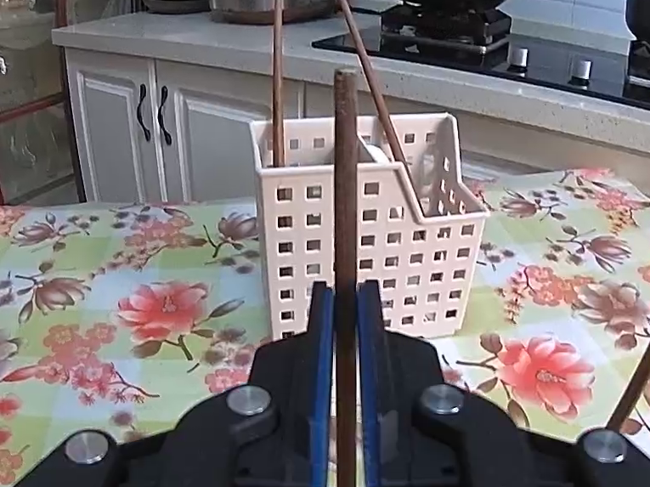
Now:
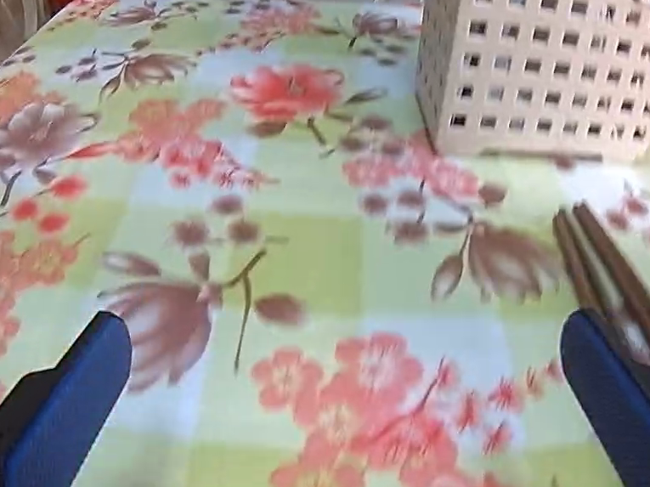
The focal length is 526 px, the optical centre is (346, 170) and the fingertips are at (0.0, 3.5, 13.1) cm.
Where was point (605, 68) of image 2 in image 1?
[403, 276]
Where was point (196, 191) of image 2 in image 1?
[99, 407]
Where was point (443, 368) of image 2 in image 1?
out of view
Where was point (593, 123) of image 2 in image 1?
[405, 316]
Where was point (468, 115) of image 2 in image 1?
[294, 330]
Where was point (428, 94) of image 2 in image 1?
[268, 308]
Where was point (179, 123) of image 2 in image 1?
[82, 347]
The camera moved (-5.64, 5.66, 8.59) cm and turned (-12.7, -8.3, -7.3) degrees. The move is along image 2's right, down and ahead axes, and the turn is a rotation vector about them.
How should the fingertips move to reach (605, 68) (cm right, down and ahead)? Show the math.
In image 1: (403, 276)
Lens distortion: too large to triangulate
Depth ≈ 25.5 cm
Right of the camera ≈ 13.9 cm
Down from the camera ≈ -5.5 cm
Offset = (right, down, depth) - fingertips = (13.9, -5.5, 25.5) - (0.0, 3.5, 13.1) = (13.9, -9.0, 12.4) cm
Between the fingers? no
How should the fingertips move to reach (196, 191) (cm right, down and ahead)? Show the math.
In image 1: (99, 407)
Lens distortion: too large to triangulate
Depth ≈ 25.3 cm
Right of the camera ≈ -7.4 cm
Down from the camera ≈ 1.1 cm
Offset = (right, down, depth) - fingertips = (-7.4, 1.1, 25.3) - (0.0, 3.5, 13.1) = (-7.4, -2.4, 12.2) cm
Between the fingers? no
